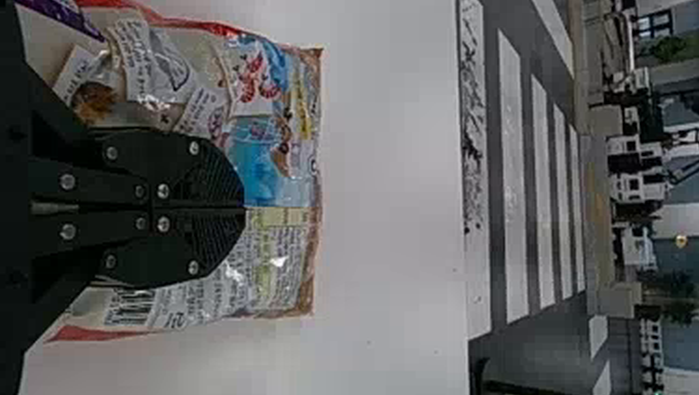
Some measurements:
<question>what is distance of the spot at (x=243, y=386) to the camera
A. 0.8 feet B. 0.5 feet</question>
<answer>A</answer>
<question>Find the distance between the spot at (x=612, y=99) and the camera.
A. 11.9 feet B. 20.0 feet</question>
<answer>B</answer>
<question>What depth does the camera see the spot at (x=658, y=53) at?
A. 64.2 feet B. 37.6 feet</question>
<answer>B</answer>
